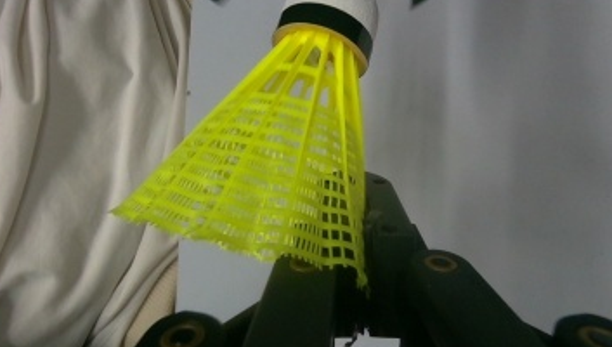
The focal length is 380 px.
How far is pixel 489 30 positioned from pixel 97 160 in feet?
0.79

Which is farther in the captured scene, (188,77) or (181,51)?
(181,51)

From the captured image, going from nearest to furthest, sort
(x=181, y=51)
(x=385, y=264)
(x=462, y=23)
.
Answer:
1. (x=385, y=264)
2. (x=462, y=23)
3. (x=181, y=51)

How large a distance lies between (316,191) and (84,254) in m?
0.23

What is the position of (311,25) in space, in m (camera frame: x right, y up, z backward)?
(0.001, 0.029, -0.074)

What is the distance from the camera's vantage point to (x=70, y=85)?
0.23 metres

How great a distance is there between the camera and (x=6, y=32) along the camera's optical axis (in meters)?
0.22

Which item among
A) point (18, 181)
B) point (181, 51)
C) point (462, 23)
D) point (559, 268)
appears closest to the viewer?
point (559, 268)

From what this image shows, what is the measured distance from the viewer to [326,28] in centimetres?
7.4

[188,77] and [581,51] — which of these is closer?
[581,51]

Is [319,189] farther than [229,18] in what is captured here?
No

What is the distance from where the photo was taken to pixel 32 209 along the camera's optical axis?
22.4 centimetres

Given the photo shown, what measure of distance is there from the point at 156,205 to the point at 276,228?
2.3 cm

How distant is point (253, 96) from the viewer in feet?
0.26

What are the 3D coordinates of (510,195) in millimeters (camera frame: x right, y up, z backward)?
(99, -11, -180)

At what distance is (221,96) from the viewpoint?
0.22 m

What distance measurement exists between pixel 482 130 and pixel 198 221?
161mm

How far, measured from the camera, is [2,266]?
223 millimetres

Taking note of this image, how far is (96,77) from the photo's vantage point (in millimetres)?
241

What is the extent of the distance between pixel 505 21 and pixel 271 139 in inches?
6.67

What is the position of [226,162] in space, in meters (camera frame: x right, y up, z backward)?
(-0.016, 0.002, -0.075)

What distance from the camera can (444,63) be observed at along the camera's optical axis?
193mm

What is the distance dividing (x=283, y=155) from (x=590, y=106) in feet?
0.57
